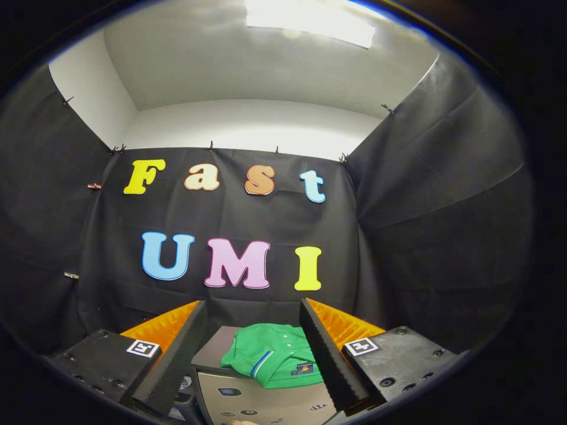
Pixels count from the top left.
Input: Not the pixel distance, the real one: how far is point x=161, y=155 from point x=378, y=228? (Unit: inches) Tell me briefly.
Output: Straight line: 62.4 inches.
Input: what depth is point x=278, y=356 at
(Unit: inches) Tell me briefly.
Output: Around 11.6 inches.
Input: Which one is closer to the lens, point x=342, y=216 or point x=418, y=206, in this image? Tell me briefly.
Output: Point x=418, y=206 is nearer.
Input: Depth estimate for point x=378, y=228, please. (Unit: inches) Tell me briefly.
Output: 40.3 inches from the camera.
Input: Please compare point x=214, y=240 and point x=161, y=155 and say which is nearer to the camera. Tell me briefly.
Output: The nearer one is point x=214, y=240.
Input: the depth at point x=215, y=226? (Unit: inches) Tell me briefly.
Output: Somewhere near 41.7 inches.
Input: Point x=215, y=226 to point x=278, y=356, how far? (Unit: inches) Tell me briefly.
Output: That's roughly 35.2 inches.
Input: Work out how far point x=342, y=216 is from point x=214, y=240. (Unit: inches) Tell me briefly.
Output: My estimate is 32.3 inches.
